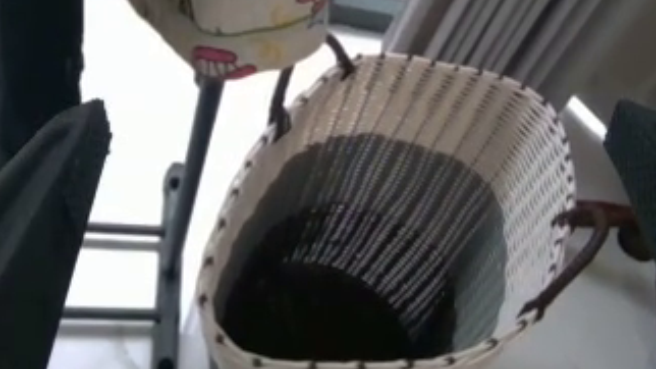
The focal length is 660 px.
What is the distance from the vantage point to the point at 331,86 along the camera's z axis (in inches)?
29.95

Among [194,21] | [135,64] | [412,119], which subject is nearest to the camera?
[194,21]

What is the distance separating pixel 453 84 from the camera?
84.4 centimetres

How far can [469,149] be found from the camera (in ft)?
3.051

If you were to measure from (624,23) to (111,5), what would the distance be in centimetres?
100.5

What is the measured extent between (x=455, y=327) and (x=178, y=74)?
64.5 centimetres

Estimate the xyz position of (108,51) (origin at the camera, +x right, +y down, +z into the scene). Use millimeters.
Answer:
(-393, -238, 1152)

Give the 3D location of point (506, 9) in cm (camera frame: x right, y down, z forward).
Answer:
(33.0, -32.7, 121.5)

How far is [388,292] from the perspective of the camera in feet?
3.497

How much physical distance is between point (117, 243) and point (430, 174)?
1.568 ft

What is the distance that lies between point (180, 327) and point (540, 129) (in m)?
0.568

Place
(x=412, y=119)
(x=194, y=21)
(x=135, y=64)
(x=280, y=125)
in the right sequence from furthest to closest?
1. (x=135, y=64)
2. (x=412, y=119)
3. (x=280, y=125)
4. (x=194, y=21)

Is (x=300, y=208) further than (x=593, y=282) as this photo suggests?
No

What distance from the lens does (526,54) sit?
133.0 centimetres

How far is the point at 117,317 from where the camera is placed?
3.046ft

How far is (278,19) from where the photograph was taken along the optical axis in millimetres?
412

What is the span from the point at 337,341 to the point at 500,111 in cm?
42.8

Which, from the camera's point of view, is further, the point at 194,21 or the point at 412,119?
the point at 412,119

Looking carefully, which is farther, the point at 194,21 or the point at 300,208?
the point at 300,208

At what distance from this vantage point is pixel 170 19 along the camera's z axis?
18.21 inches

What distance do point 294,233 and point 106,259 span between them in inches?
11.01

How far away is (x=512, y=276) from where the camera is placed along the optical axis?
807 millimetres

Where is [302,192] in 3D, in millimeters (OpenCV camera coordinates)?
(-37, 9, 929)
